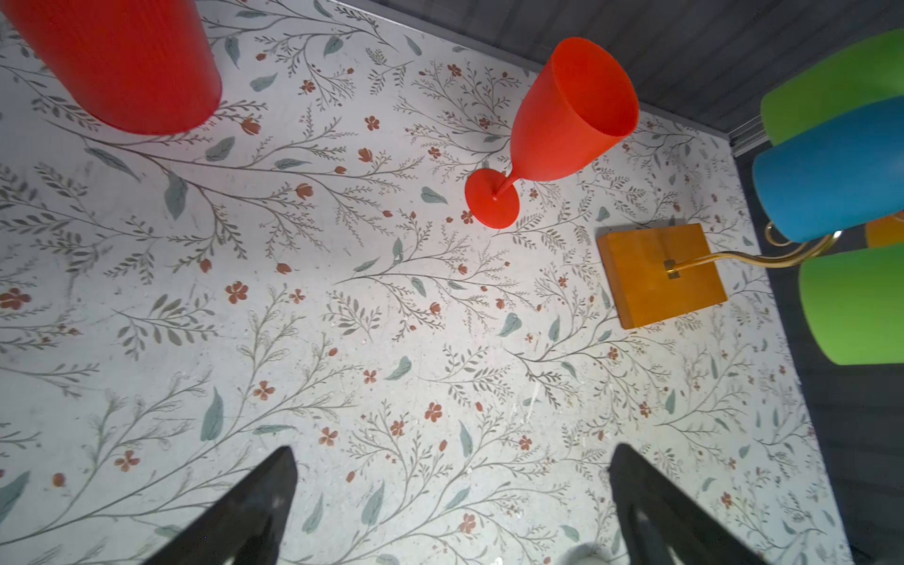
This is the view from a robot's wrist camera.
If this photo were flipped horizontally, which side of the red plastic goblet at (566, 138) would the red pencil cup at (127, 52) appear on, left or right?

right

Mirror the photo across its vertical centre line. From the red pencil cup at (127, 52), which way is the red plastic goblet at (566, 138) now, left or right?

left

